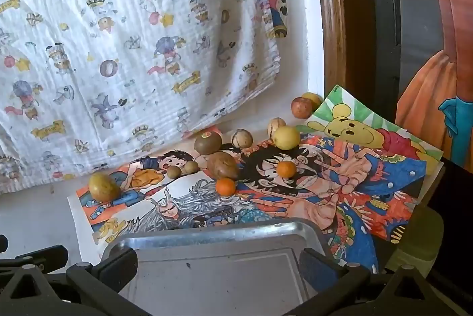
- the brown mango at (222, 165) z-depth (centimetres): 45
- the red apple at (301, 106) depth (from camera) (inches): 26
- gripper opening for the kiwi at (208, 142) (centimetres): 6
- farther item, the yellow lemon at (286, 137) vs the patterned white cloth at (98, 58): yellow lemon
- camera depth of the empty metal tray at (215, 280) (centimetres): 30
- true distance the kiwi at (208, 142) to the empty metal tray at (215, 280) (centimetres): 33
